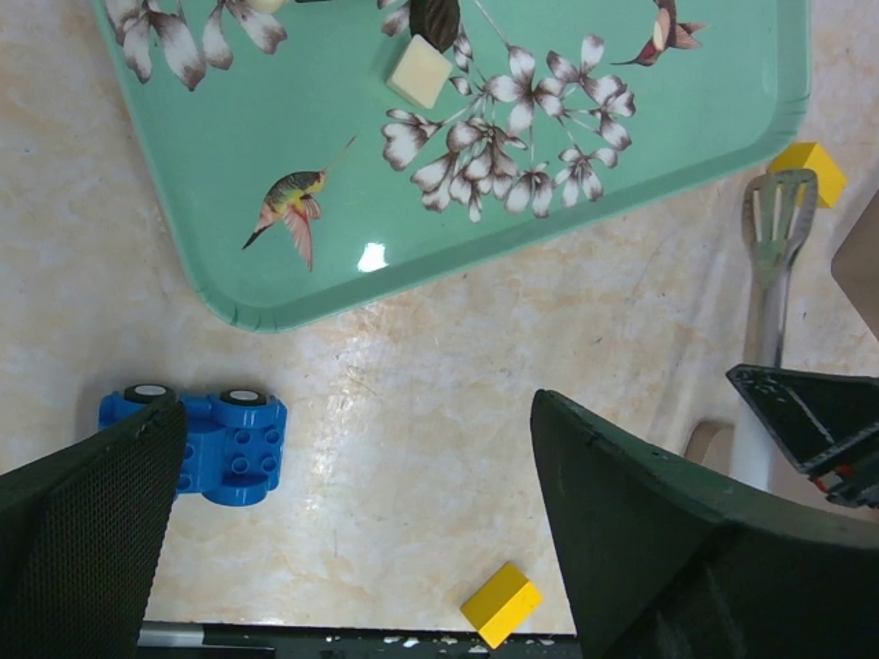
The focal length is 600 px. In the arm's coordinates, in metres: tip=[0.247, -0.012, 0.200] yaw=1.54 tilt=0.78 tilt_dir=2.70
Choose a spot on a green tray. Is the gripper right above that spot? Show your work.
Green tray: at (269, 116)
Where the gripper would land: (237, 315)
Gap right in the image ≈ 0.021 m
Gap up in the image ≈ 0.101 m
Image right, in the arm's axes = (cos(yaw), sin(yaw)) = (cos(1.54), sin(1.54)) = (0.031, 1.000)
Image up, in the arm's axes = (-sin(yaw), cos(yaw)) = (-1.000, 0.031)
Move = gap right × image right + gap up × image up = 0.021 × (0.031, 1.000) + 0.101 × (-1.000, 0.031) = (-0.100, 0.024) m
New position = tip + move = (0.247, -0.012) + (-0.100, 0.024) = (0.147, 0.012) m
Distance to move = √((-0.100)² + 0.024²) = 0.103 m
Lined up (within 0.02 m)? 0.103 ≥ 0.02, so no
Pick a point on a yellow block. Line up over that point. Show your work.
Yellow block: at (496, 610)
Where the gripper would land: (237, 315)
Gap right in the image ≈ 0.172 m
Gap up in the image ≈ -0.216 m
Image right, in the arm's axes = (cos(yaw), sin(yaw)) = (cos(1.54), sin(1.54)) = (0.031, 1.000)
Image up, in the arm's axes = (-sin(yaw), cos(yaw)) = (-1.000, 0.031)
Move = gap right × image right + gap up × image up = 0.172 × (0.031, 1.000) + (-0.216) × (-1.000, 0.031) = (0.221, 0.165) m
New position = tip + move = (0.247, -0.012) + (0.221, 0.165) = (0.468, 0.153) m
Distance to move = √(0.221² + 0.165²) = 0.276 m
Already lined up (within 0.02 m)? 0.276 ≥ 0.02, so no
